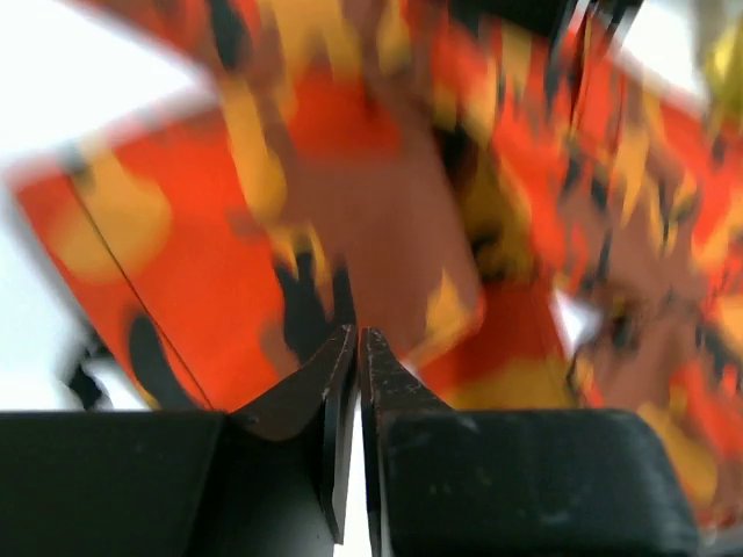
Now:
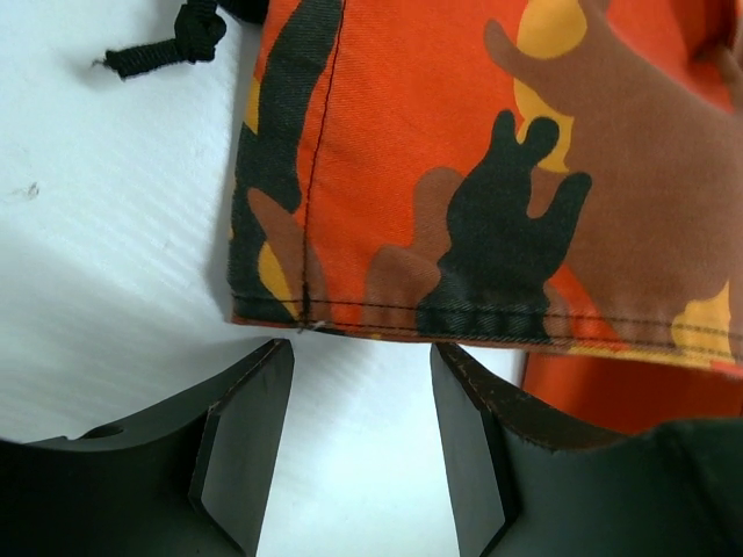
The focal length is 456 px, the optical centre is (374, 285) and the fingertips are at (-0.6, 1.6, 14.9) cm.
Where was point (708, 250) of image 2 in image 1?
[424, 261]
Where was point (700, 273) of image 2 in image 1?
[426, 277]
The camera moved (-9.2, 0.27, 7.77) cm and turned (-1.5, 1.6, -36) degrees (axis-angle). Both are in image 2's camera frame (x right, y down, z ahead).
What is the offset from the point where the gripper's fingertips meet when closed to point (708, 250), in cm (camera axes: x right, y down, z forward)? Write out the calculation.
Same point in image 1: (424, 261)
Lens distortion: small
Without the rotation = (424, 261) rotated by (1.5, -1.6, 36) degrees = (420, 280)
Shift in x = 420 − 708 = -288 px
Pixels from centre = 420 − 374 = 46 px
Depth = (focal length × move right − pixels from centre × move ahead) ÷ shift = (456 × (-9.2) − 46 × 7.77) ÷ (-288) = (-4195.2 − 357.42) ÷ (-288) = -4552.62 ÷ (-288) = 15.8 cm
Right of the camera = (x − centre x) × depth ÷ focal length = (708 − 374) × 15.8 ÷ 456 = 11.6 cm
Down from the camera = (y − centre y) × depth ÷ focal length = (250 − 285) × 15.8 ÷ 456 = -1.2 cm
Offset = (right, down, depth) − fingertips = (11.6, -1.2, 15.8) − (-0.6, 1.6, 14.9) = (12.2, -2.8, 0.9) cm
Between the fingers? no
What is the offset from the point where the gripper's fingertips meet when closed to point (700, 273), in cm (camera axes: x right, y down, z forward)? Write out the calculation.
Same point in image 1: (426, 277)
Lens distortion: small
Without the rotation = (426, 277) rotated by (1.5, -1.6, 36) degrees = (412, 294)
Shift in x = 412 − 700 = -288 px
Pixels from centre = 412 − 374 = 38 px
Depth = (focal length × move right − pixels from centre × move ahead) ÷ shift = (456 × (-9.2) − 38 × 7.77) ÷ (-288) = (-4195.2 − 295.26) ÷ (-288) = -4490.46 ÷ (-288) = 15.6 cm
Right of the camera = (x − centre x) × depth ÷ focal length = (700 − 374) × 15.6 ÷ 456 = 11.2 cm
Down from the camera = (y − centre y) × depth ÷ focal length = (273 − 285) × 15.6 ÷ 456 = -0.4 cm
Offset = (right, down, depth) − fingertips = (11.2, -0.4, 15.6) − (-0.6, 1.6, 14.9) = (11.8, -2.0, 0.7) cm
Between the fingers? no
